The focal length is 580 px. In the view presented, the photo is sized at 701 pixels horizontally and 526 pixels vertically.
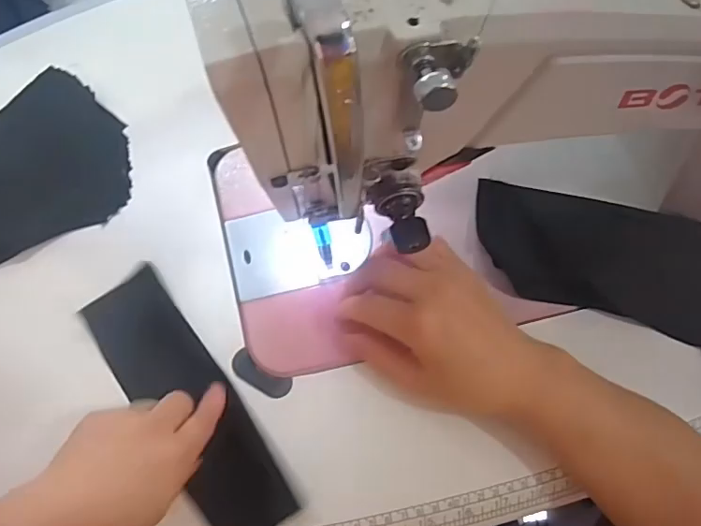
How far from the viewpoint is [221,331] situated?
37.3 cm

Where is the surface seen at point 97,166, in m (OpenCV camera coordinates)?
(-0.196, -0.082, 0.425)

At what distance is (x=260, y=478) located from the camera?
0.329 metres

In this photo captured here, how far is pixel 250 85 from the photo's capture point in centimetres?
18.7

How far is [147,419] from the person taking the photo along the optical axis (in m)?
0.283

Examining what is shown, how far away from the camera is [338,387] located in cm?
35.6

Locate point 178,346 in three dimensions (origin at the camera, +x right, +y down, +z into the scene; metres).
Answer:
(-0.114, 0.055, 0.366)

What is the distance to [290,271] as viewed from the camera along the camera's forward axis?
1.277ft

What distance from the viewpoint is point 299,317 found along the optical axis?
0.374 meters

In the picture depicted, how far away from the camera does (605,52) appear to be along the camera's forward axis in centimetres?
20.1

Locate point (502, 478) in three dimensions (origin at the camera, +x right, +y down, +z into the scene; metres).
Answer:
(0.101, 0.127, 0.334)

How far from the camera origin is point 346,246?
15.58 inches
